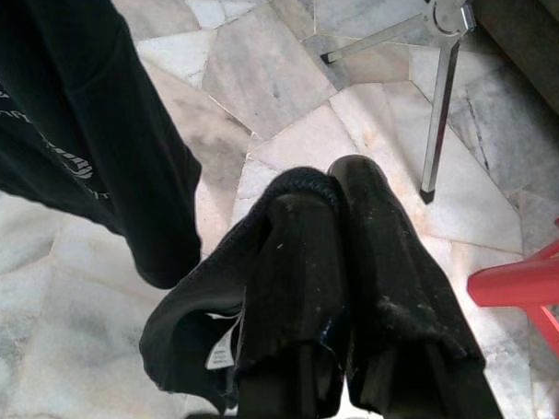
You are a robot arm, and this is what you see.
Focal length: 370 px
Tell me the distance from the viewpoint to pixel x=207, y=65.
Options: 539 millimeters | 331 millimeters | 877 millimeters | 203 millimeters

877 millimeters

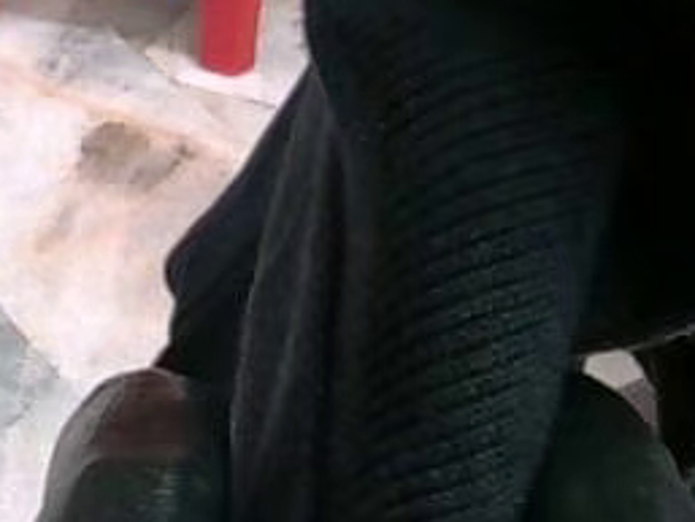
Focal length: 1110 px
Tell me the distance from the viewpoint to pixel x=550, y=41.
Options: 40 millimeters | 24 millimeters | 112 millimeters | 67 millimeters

67 millimeters

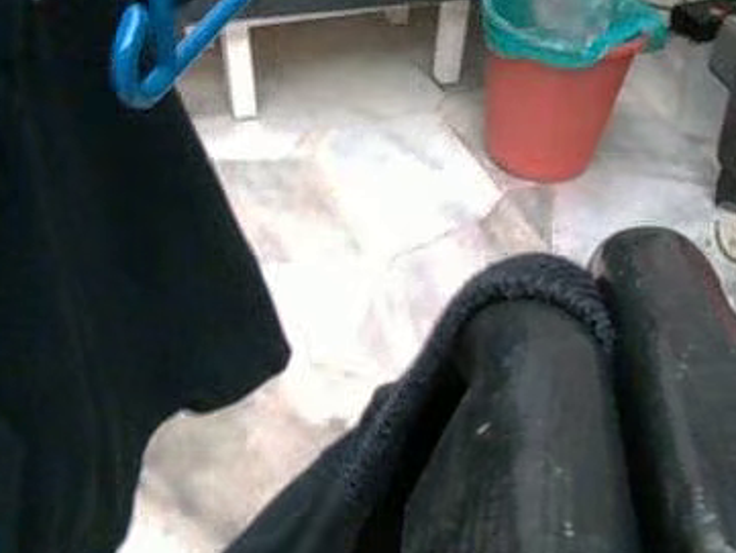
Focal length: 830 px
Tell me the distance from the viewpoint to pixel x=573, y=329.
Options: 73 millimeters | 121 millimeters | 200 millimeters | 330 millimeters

73 millimeters

